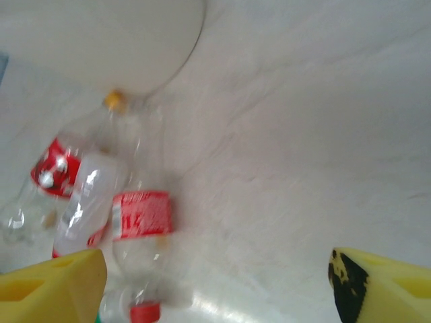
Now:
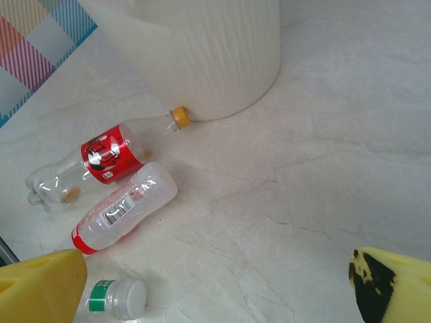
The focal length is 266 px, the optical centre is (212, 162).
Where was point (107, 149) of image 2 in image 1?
[54, 163]
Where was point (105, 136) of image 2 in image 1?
[48, 151]
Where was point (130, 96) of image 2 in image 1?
[71, 98]
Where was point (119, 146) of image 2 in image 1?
[64, 155]
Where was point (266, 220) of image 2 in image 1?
[234, 181]
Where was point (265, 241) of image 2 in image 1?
[239, 203]
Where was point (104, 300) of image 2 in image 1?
[99, 315]
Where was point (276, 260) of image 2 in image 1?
[254, 220]
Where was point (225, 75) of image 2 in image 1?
[135, 40]
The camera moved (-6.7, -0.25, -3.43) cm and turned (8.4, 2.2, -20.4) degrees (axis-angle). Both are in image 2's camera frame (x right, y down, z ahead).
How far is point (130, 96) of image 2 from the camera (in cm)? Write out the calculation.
Match in image 1: (71, 98)
Lens distortion: small
Without the rotation = (71, 98) rotated by (-8.4, -2.2, 20.4) degrees = (87, 91)
Shift in x = 87 - 130 = -43 px
Pixels from centre = 87 - 212 = -125 px
Depth = (focal length * move right - pixels from centre * move ahead) / shift = (266 * (-6.7) - (-125) * (-3.43)) / (-43) = (-1782.2 - 428.75) / (-43) = -2210.95 / (-43) = 51.4 cm
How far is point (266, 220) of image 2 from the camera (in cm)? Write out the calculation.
Match in image 1: (234, 181)
Lens distortion: small
Without the rotation = (234, 181) rotated by (-8.4, -2.2, 20.4) degrees = (209, 225)
Shift in x = 209 - 266 = -57 px
Pixels from centre = 209 - 212 = -3 px
Depth = (focal length * move right - pixels from centre * move ahead) / shift = (266 * (-6.7) - (-3) * (-3.43)) / (-57) = (-1782.2 - 10.29) / (-57) = -1792.49 / (-57) = 31.4 cm
